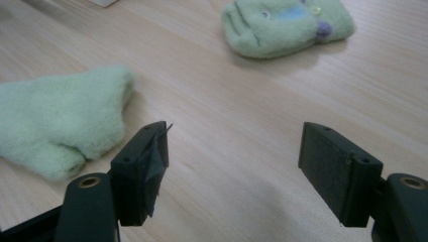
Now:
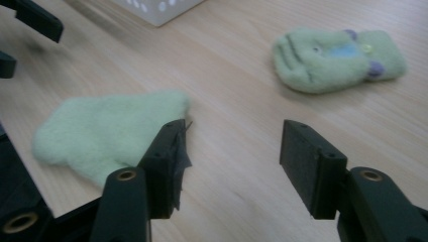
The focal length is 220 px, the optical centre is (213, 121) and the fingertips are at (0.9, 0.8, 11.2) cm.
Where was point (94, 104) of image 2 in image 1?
[27, 86]
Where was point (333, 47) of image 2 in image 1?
[281, 10]
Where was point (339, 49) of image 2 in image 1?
[288, 12]
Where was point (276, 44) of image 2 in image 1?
[224, 12]
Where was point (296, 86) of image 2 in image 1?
[245, 51]
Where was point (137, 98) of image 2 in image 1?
[76, 76]
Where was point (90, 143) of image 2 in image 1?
[20, 126]
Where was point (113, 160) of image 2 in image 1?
[47, 142]
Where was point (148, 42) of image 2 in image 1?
[95, 23]
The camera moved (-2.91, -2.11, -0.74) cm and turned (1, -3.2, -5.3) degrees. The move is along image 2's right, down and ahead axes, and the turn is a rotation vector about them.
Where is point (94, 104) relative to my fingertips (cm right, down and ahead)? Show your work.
Match in image 1: (27, 86)
Lens distortion: small
With the camera's turn undone = (27, 86) rotated by (-1, 3.2, 5.3) degrees = (51, 76)
Disparity in x = 51 - 94 = -43 px
Pixels from centre = 51 - 213 = -162 px
Depth = (focal length * move right - pixels from centre * move ahead) / disparity = (220 * (-2.91) - (-162) * (-0.74)) / (-43) = (-640.2 - 119.88) / (-43) = -760.08 / (-43) = 17.7 cm
Right of the camera = (x - centre x) * depth / focal length = (94 - 213) * 17.7 / 220 = -9.6 cm
Down from the camera = (y - centre y) * depth / focal length = (104 - 121) * 17.7 / 220 = -1.4 cm
Offset = (right, down, depth) - fingertips = (-9.6, -1.4, 17.7) - (0.9, 0.8, 11.2) = (-10.5, -2.2, 6.5) cm
Between the fingers? no
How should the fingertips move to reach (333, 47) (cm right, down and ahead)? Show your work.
Match in image 1: (281, 10)
Lens distortion: small
With the camera's turn undone = (281, 10) rotated by (-1, 3.2, 5.3) degrees = (304, 20)
Disparity in x = 304 - 333 = -29 px
Pixels from centre = 304 - 213 = 91 px
Depth = (focal length * move right - pixels from centre * move ahead) / disparity = (220 * (-2.91) - 91 * (-0.74)) / (-29) = (-640.2 - (-67.34)) / (-29) = -572.86 / (-29) = 19.8 cm
Right of the camera ~ 11.0 cm
Down from the camera ~ -6.8 cm
Offset = (right, down, depth) - fingertips = (11.0, -6.8, 19.8) - (0.9, 0.8, 11.2) = (10.1, -7.6, 8.6) cm
Between the fingers? no
